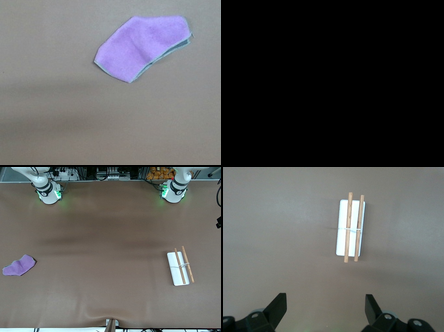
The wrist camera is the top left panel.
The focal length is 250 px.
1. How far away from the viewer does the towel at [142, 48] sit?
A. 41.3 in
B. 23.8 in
B
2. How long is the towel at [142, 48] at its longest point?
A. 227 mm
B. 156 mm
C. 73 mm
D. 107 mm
A
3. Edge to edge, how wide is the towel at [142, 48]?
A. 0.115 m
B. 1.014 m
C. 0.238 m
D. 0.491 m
A
